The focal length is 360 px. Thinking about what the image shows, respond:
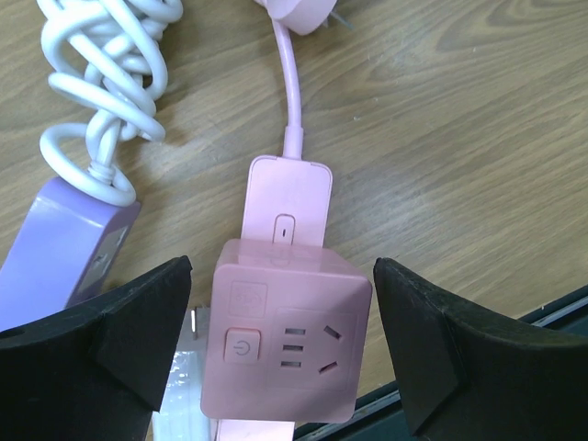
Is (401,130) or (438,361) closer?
(438,361)

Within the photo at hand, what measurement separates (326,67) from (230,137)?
69 mm

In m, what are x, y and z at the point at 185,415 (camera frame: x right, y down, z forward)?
(-0.053, 0.090, 0.168)

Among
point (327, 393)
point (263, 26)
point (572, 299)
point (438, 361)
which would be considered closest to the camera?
point (438, 361)

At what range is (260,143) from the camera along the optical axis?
0.687 feet

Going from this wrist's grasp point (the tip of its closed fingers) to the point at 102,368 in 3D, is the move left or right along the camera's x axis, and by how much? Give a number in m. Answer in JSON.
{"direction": "left", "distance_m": 0.040}

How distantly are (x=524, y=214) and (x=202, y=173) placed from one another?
0.206 metres

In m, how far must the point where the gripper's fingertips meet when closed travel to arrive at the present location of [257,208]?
0.050

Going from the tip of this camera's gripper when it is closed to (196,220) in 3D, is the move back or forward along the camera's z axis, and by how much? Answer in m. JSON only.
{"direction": "forward", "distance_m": 0.062}

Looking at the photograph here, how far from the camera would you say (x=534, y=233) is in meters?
0.236

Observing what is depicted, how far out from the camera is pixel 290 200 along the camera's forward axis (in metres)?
0.191

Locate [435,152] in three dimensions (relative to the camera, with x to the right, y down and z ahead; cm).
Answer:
(8.5, -4.5, 22.1)

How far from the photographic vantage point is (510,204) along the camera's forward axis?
23.1 cm

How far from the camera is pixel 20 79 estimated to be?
19.1cm

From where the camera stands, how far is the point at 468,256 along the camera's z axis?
0.233 meters

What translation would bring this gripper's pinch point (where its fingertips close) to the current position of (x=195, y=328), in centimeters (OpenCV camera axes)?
(-4.6, 3.6, 3.2)

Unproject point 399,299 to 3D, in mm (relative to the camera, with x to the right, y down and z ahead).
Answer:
(34, 24, 119)

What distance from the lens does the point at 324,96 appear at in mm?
209

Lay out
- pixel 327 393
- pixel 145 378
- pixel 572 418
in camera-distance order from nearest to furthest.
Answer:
pixel 572 418 < pixel 145 378 < pixel 327 393

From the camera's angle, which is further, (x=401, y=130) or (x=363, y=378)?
(x=363, y=378)

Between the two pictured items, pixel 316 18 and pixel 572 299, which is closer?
pixel 316 18

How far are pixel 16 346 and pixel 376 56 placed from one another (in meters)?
0.213

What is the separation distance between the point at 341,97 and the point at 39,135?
17.0 cm

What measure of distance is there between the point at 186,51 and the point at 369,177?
0.417 ft

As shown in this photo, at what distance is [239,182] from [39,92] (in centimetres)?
11.7

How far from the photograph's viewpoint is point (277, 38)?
0.622 ft

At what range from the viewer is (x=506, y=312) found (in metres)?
0.242
